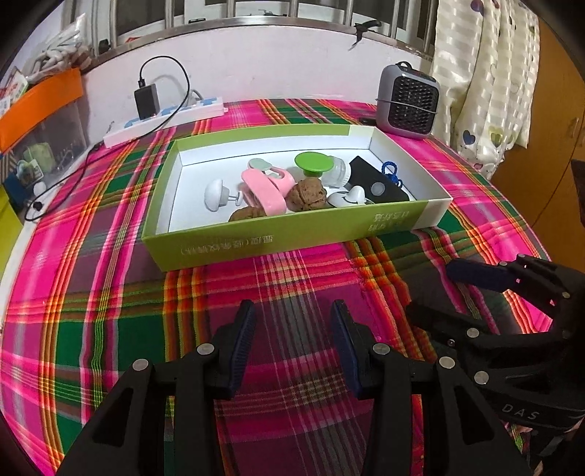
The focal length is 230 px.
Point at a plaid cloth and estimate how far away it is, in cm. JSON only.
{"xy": [283, 432], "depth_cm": 8.4}
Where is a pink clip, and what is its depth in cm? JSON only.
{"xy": [259, 190], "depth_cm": 16.1}
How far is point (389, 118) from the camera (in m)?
0.310
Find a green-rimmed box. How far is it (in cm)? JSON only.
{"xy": [181, 233], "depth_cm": 11.6}
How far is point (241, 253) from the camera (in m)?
0.143
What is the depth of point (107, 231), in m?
0.162
